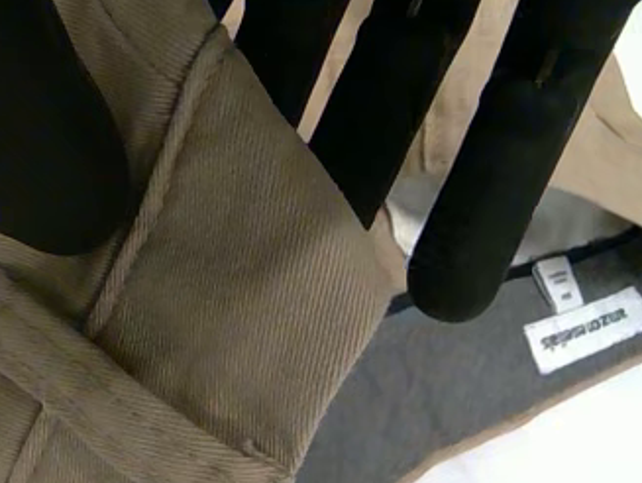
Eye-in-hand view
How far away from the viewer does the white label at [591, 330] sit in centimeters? 29.3
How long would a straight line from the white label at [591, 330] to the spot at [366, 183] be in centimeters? 17.6
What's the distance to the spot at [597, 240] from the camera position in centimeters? 32.3
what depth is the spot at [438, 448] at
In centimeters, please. 22.1
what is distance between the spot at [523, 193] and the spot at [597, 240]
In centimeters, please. 20.6
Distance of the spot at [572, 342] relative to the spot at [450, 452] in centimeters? 8.2
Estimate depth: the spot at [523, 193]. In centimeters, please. 13.1
